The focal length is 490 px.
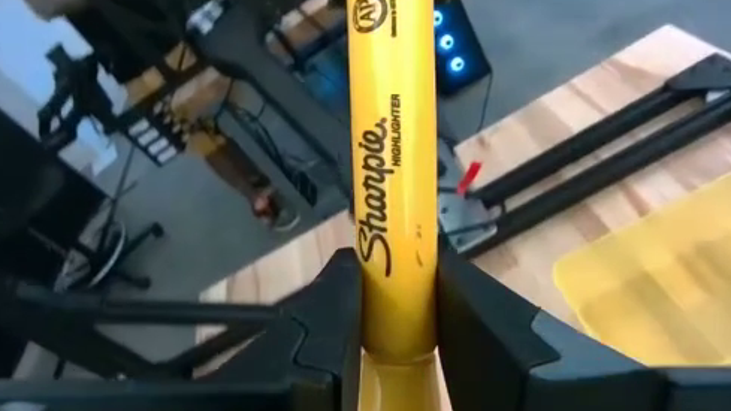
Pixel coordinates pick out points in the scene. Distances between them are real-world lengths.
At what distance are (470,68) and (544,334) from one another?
220.8cm

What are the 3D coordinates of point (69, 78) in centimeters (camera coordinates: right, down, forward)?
(-88.3, -37.9, 141.6)

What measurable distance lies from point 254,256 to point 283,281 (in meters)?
1.52

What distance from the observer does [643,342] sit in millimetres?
405

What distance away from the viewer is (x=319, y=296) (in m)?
0.08

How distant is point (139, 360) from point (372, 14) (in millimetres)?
577

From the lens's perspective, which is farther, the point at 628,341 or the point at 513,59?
the point at 513,59

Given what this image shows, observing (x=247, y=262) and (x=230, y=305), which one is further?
(x=247, y=262)

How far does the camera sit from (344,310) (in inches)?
3.00

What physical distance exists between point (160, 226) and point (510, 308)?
291.8cm

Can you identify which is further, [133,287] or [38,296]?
[133,287]

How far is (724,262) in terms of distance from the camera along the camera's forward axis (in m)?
0.41

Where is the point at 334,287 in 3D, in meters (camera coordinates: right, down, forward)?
(-0.005, 0.014, 0.085)

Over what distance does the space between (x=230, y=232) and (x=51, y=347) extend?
6.231 feet

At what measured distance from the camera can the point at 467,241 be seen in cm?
53.3

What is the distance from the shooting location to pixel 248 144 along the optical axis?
62.10 inches

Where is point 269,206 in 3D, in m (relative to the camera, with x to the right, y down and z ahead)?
(-0.447, 0.005, 2.265)

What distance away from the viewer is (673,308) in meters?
0.41

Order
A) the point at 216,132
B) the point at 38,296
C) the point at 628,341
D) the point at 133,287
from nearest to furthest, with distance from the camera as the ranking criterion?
the point at 628,341
the point at 38,296
the point at 216,132
the point at 133,287

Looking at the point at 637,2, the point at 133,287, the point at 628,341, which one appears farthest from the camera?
the point at 133,287

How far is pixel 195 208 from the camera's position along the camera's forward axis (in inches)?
107.18

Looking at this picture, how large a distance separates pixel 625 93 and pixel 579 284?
0.27 metres

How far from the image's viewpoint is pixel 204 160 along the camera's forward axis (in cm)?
305.4
